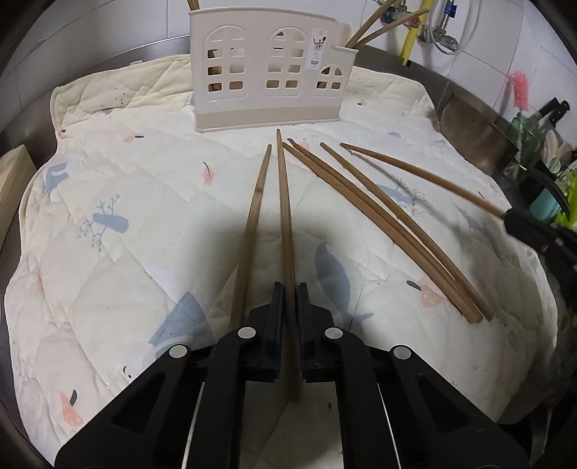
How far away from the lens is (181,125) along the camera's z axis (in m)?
0.226

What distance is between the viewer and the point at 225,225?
0.493ft

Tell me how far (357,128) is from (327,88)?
70 mm

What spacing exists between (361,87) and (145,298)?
441 mm

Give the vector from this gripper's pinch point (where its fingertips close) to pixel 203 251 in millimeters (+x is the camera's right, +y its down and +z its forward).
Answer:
(-56, -23, 6)

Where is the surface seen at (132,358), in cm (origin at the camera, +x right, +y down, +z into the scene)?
(-9.0, 7.2, 8.8)

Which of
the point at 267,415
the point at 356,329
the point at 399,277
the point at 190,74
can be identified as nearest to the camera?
the point at 267,415

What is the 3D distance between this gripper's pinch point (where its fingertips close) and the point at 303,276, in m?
0.012

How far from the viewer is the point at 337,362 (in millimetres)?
69

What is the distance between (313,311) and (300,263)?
0.047 m

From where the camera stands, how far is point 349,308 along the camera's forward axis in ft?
0.411

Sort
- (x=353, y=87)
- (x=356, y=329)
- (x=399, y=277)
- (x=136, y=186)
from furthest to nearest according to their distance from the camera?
(x=353, y=87)
(x=136, y=186)
(x=399, y=277)
(x=356, y=329)

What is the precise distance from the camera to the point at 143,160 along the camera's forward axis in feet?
0.597

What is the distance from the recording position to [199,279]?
4.93 inches

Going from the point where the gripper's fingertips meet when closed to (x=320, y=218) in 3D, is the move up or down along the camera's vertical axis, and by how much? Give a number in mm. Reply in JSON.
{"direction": "up", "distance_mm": 46}

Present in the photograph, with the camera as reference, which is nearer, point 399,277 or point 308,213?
point 399,277

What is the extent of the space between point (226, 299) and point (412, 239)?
14.2 centimetres

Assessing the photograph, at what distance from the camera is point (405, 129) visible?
11.96 inches

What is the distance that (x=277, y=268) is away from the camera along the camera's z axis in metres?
0.136

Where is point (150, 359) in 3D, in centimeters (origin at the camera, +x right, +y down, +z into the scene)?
(-7.8, 7.0, 9.0)

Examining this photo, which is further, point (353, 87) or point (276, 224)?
point (353, 87)

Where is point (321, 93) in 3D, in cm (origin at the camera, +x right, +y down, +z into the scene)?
(3.7, -16.9, 23.1)

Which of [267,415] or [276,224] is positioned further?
[276,224]

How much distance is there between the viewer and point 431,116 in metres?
0.389

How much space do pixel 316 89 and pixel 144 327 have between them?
281mm

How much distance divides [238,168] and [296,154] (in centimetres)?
5.8

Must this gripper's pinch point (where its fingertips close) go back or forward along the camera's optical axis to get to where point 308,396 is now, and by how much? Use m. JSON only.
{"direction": "back", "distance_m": 0.038}
